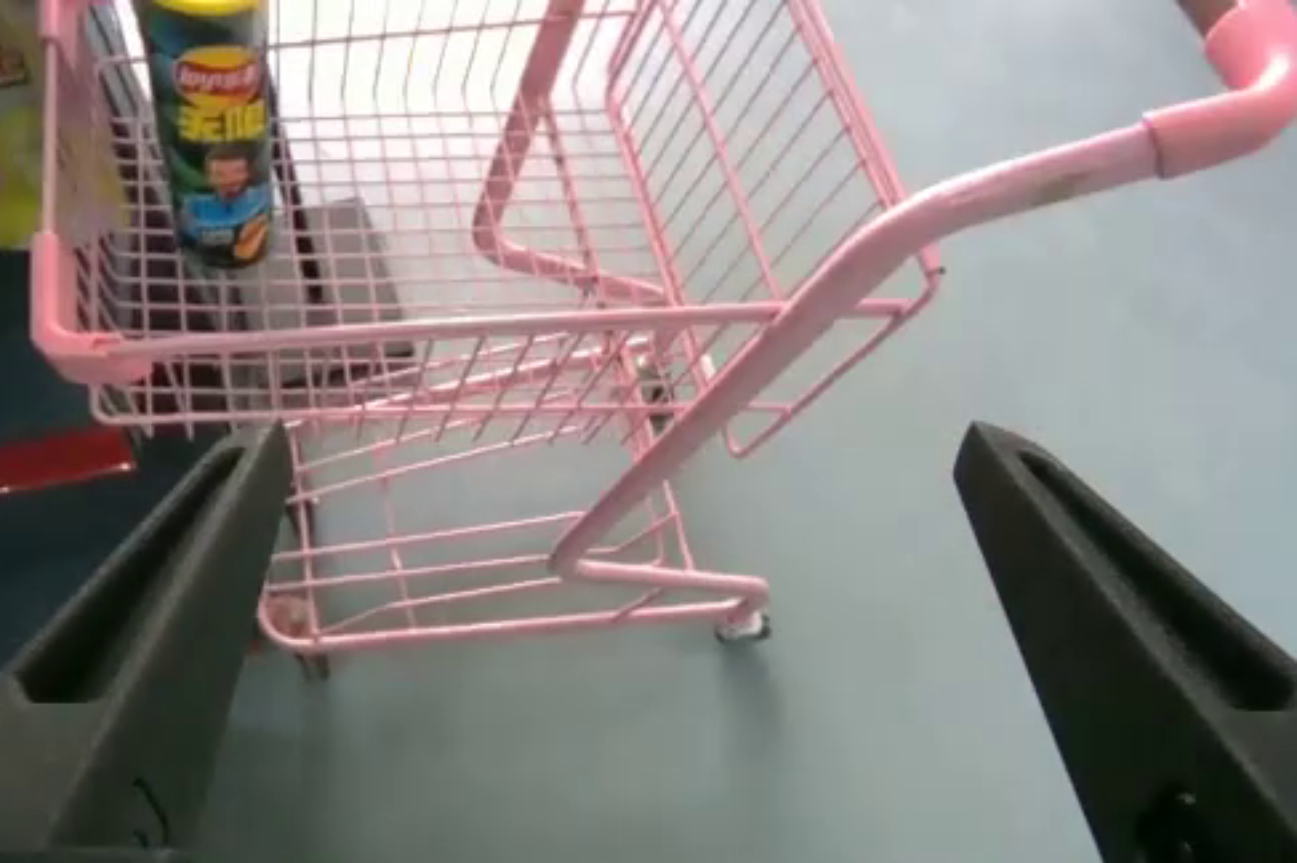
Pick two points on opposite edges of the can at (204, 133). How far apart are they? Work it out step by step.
Actual span ≈ 5.9 cm
Edge pixels: (159, 136), (267, 129)
Span in pixels = sqrt((267 - 159)^2 + (136 - 129)^2) = 108 px
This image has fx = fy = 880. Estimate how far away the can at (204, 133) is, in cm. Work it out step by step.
Distance = focal length * actual span / span in pixels = 880 * 5.9 / 108 = 48.1 cm
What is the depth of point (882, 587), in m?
1.22
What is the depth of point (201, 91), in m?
0.47
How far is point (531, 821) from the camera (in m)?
1.06
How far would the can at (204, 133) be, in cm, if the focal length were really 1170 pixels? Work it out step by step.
Distance = focal length * actual span / span in pixels = 1170 * 5.9 / 108 = 63.9 cm
